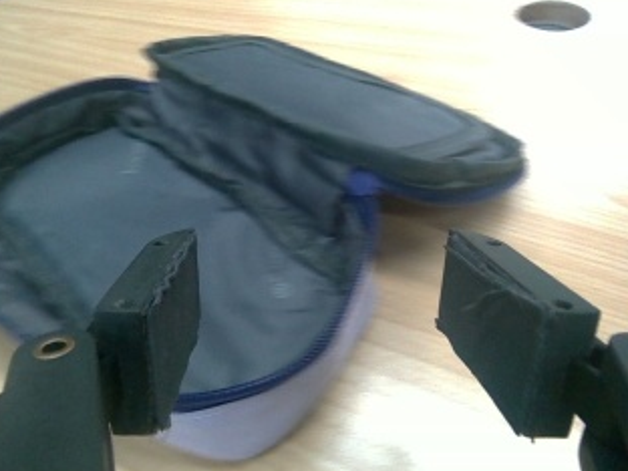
How far from the camera would you say point (373, 405) is?
(a) 24cm (b) 16cm
Answer: (b) 16cm
Could you estimate how far point (37, 129) is from the camera?
(a) 24cm (b) 14cm
Answer: (a) 24cm
Could you estimate how far point (276, 365) is from the camera?
(a) 16cm (b) 34cm
Answer: (a) 16cm
which one is more distant point (325, 153) or point (463, 304)
(a) point (463, 304) (b) point (325, 153)
Answer: (b) point (325, 153)
